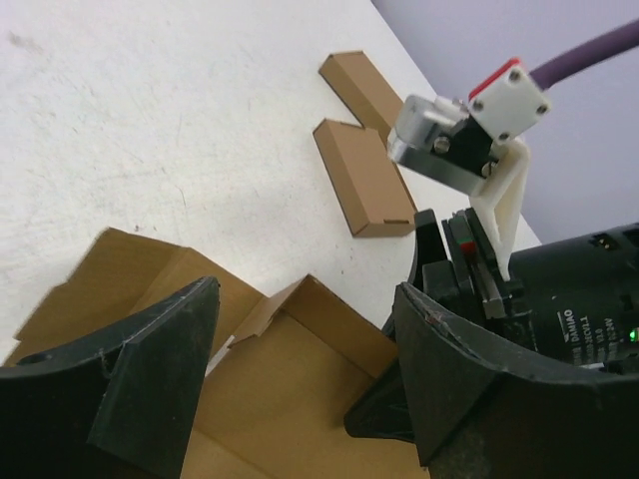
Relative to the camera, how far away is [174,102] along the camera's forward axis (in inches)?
13.44

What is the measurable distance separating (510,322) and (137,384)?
5.71 inches

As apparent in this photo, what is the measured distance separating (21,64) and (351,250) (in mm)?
298

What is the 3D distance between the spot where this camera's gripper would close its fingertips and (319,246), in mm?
211

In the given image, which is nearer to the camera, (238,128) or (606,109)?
(238,128)

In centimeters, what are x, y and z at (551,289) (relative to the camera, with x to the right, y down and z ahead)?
(10.4, 2.0, 17.3)

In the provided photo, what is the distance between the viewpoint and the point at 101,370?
72mm

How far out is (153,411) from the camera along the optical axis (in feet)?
0.308

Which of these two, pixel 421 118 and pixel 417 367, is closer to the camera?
pixel 417 367

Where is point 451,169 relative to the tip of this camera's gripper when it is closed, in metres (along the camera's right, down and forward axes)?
(0.059, -0.047, 0.009)

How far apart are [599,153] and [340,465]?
25.14 inches

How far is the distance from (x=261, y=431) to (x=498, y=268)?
0.512 ft

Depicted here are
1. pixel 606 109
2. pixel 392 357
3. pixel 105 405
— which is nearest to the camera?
pixel 105 405

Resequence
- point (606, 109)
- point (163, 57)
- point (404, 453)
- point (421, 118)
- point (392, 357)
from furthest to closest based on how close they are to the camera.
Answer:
1. point (606, 109)
2. point (163, 57)
3. point (404, 453)
4. point (392, 357)
5. point (421, 118)

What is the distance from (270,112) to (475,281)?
0.308 metres

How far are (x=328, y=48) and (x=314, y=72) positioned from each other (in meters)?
0.083

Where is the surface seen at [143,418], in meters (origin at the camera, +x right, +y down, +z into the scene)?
(-0.040, 0.040, 0.089)

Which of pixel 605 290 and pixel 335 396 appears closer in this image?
pixel 605 290

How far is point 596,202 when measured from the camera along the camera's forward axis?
0.634 m

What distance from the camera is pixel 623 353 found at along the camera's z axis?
0.168 metres

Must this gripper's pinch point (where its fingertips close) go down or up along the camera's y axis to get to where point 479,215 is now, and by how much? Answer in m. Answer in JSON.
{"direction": "up", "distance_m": 0.029}

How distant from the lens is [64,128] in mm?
273

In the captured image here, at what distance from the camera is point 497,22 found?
666mm

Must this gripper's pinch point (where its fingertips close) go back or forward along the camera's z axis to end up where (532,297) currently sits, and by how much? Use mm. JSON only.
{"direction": "forward", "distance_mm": 23}

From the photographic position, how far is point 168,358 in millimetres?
102

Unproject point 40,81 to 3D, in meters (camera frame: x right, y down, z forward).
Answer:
(-0.199, -0.117, 0.279)

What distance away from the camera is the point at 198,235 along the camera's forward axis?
29.4 centimetres
